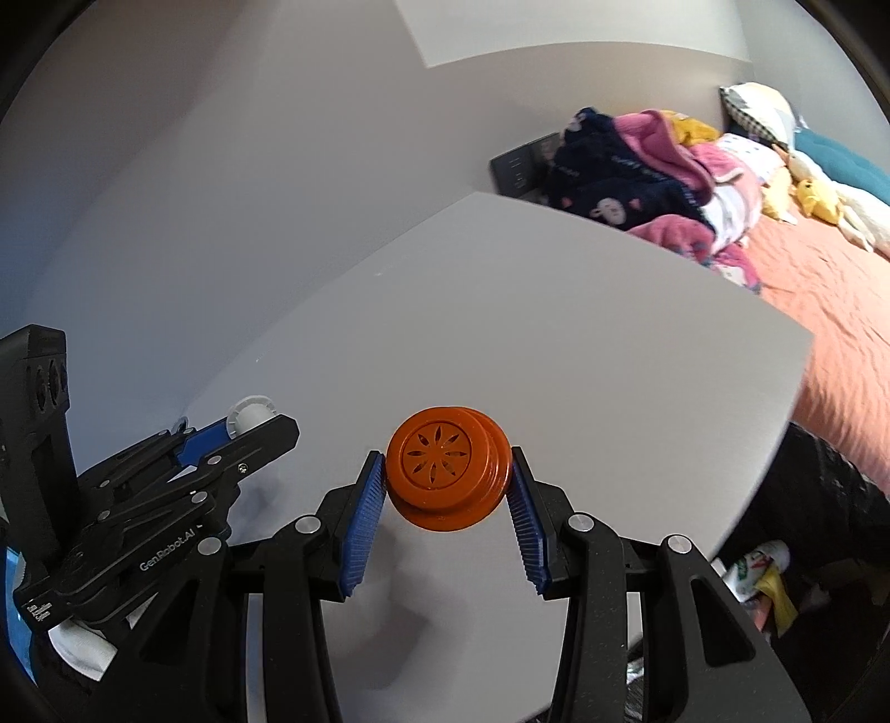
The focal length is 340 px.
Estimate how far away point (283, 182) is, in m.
0.333
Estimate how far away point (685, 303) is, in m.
0.231
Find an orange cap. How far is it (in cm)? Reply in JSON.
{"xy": [449, 457], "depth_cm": 10.4}
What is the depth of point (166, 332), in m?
0.336
